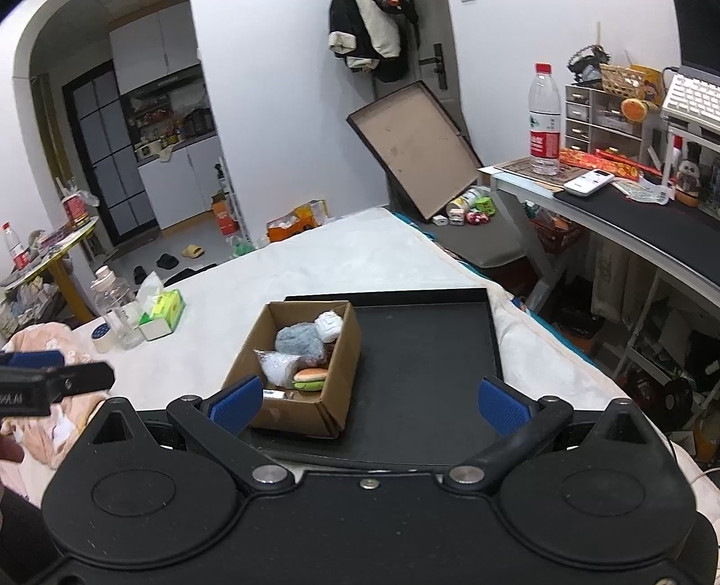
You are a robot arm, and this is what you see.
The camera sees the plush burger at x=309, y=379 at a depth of 49 cm.
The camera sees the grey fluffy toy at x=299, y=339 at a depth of 52 cm.
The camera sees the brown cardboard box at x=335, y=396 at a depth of 43 cm.
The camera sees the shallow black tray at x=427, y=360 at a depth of 55 cm.
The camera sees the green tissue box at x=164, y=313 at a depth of 73 cm.
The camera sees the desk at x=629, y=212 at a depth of 41 cm.
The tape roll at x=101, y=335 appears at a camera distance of 72 cm.
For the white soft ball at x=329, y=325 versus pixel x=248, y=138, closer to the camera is the white soft ball at x=329, y=325.
